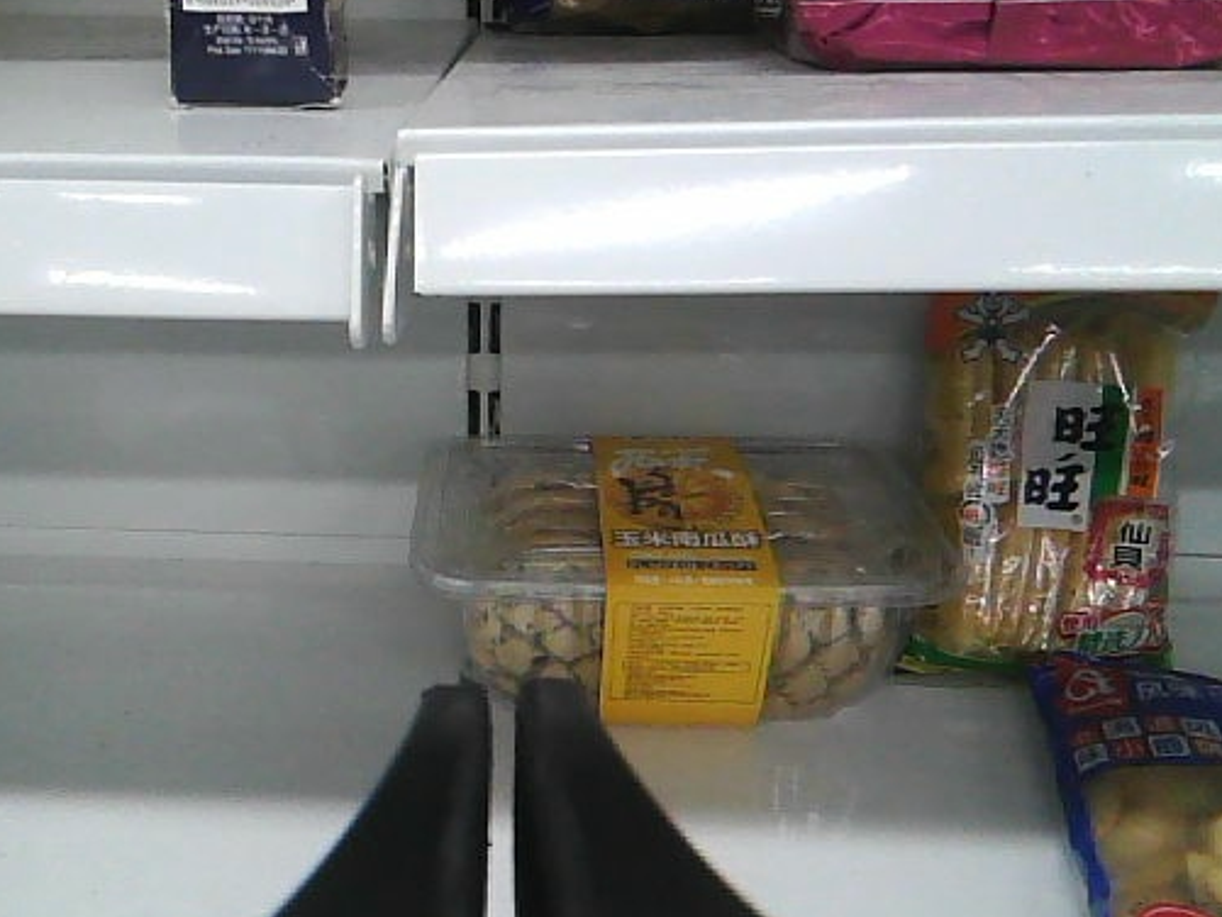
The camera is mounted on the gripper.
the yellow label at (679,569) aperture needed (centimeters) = 7
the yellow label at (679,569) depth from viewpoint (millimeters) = 526
